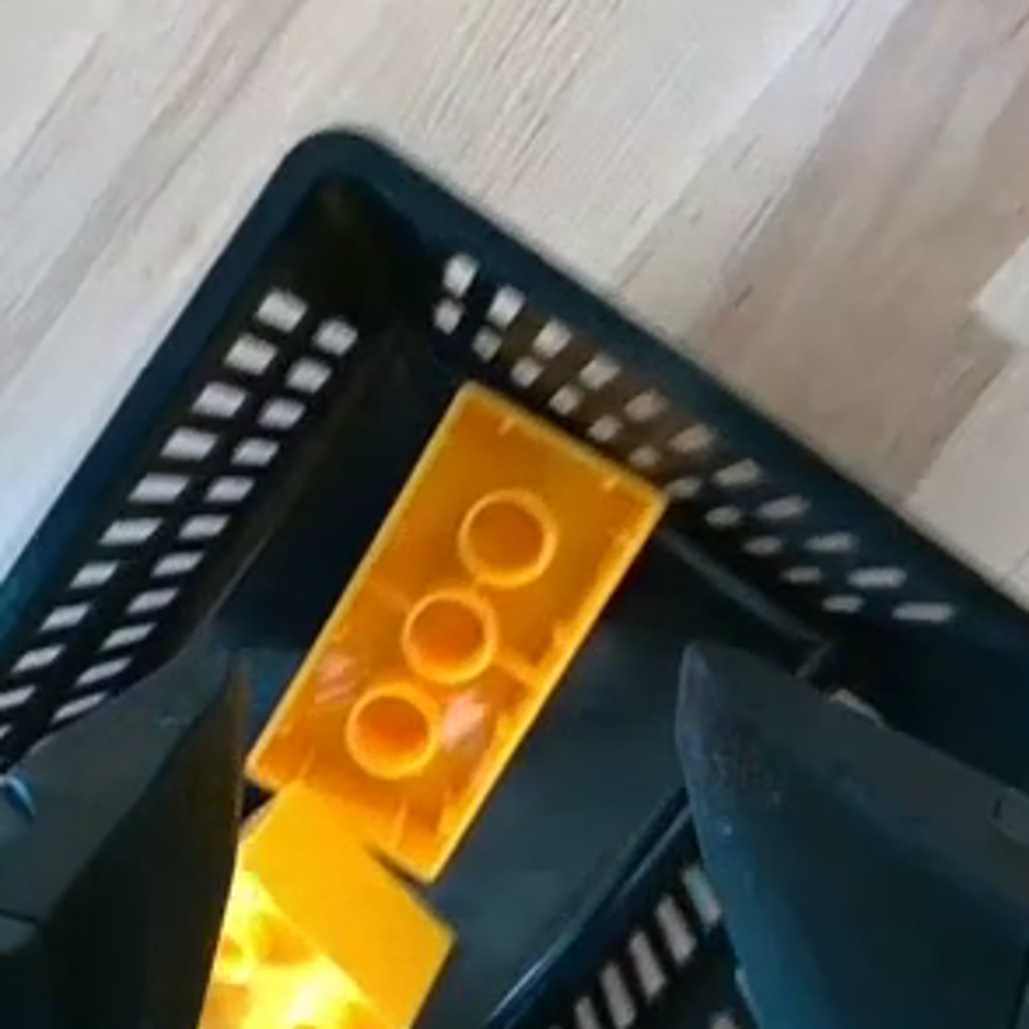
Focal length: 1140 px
How much does the small orange block at pixel (516, 533) measure along its longest side? -> around 62 millimeters
Using depth, how far is the small orange block at pixel (516, 533) from the yellow block at pixel (337, 946)? -> around 59 millimeters
Check whether the width of the small orange block at pixel (516, 533) is under 14 millimeters. Write 1 for yes and 0 for no. -> 0
